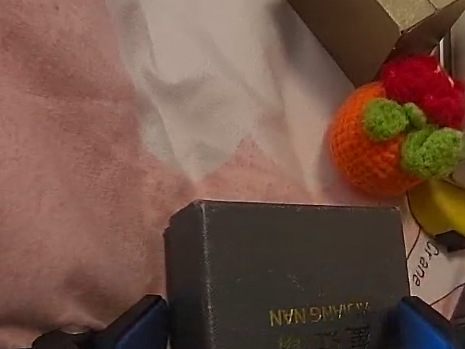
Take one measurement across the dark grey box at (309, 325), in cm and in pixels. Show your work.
True span ≈ 5.5 cm
Endpoints: (170, 332), (390, 321)
Span in pixels = √((390 − 170)² + (332 − 321)²) = 220 px
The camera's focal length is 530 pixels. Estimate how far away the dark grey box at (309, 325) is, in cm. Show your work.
Distance from the camera = focal length × true span ÷ span in pixels = 530 × 5.5 ÷ 220 = 13.2 cm
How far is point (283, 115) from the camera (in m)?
0.20
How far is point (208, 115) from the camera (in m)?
0.18
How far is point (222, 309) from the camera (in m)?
0.12
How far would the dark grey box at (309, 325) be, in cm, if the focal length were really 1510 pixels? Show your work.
Distance from the camera = focal length × true span ÷ span in pixels = 1510 × 5.5 ÷ 220 = 37.8 cm
